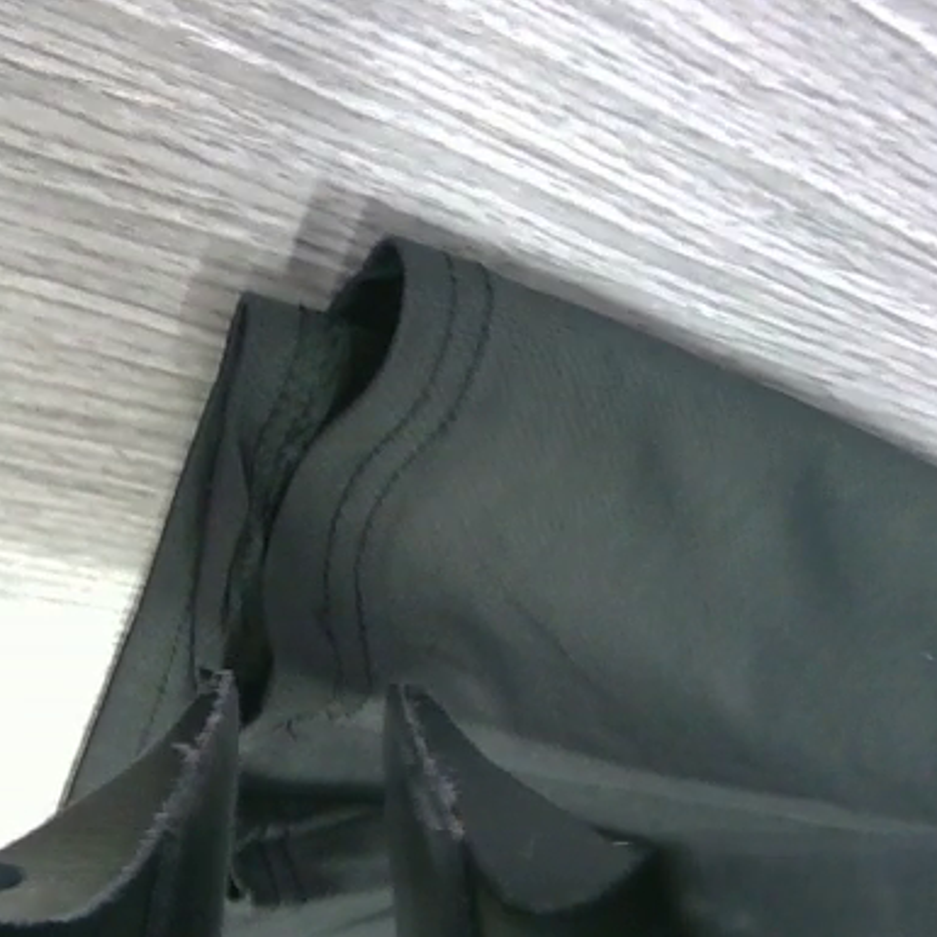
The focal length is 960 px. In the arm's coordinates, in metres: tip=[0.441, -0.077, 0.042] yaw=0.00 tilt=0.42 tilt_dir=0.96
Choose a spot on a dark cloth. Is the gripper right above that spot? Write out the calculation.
Dark cloth: at (689, 599)
Going straight down, the gripper lands at: (291, 638)
Offset right in the picture ≈ 0.080 m
Offset up in the picture ≈ -0.006 m (measured in the arm's xy plane; from this camera angle, the point appears above the landing spot)
Picture right, in the arm's axes = (cos(yaw), sin(yaw)) = (cos(0.00), sin(0.00)) = (1.000, 0.000)
Picture up, in the arm's axes = (-sin(yaw), cos(yaw)) = (0.000, 1.000)
Move = offset right · picture right + offset up · picture up = 0.080 · (1.000, 0.000) + (-0.006) · (0.000, 1.000) = (0.080, -0.006) m
New position = tip + move = (0.441, -0.077) + (0.080, -0.006) = (0.521, -0.083) m
Distance to move = √(0.080² + (-0.006)²) = 0.080 m
Lined up (within 0.02 m)? 0.080 ≥ 0.02, so no
